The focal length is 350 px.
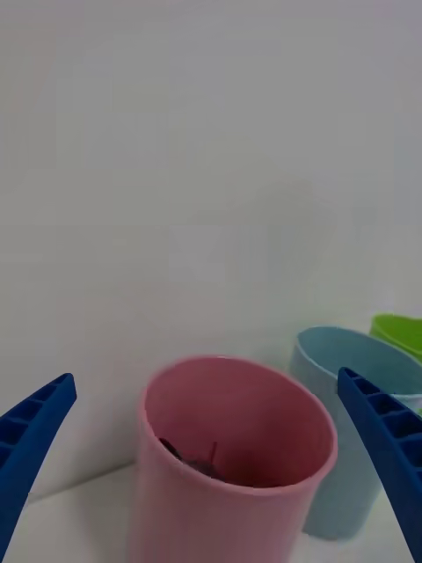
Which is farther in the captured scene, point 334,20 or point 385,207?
point 385,207

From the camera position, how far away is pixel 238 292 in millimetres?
466

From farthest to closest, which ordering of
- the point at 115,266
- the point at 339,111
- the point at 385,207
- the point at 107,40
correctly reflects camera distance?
the point at 385,207, the point at 339,111, the point at 115,266, the point at 107,40

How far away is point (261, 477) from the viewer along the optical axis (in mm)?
376

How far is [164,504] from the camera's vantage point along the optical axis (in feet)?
0.798

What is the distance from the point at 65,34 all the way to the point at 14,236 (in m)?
0.172

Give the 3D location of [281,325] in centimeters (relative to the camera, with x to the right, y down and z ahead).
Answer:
(11.2, 6.6, 53.8)

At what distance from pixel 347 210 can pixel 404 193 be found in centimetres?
13.9

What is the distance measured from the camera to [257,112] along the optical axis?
1.311ft

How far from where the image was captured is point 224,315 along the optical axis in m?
0.467

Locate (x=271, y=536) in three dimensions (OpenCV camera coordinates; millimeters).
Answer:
(43, 176, 238)

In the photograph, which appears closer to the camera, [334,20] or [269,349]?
[334,20]

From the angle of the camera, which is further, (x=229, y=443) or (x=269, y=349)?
(x=269, y=349)

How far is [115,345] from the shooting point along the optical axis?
0.393m

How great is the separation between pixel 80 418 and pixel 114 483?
11.5cm

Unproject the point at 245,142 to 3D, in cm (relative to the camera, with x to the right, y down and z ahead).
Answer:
(4.2, -16.5, 40.2)

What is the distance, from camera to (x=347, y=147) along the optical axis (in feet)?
1.596

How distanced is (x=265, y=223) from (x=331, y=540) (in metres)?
0.405

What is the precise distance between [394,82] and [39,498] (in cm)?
73.3

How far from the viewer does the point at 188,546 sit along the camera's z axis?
0.241 meters

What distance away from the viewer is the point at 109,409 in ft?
1.385

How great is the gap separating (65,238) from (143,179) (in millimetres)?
97

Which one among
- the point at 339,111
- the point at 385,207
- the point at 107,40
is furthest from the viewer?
the point at 385,207
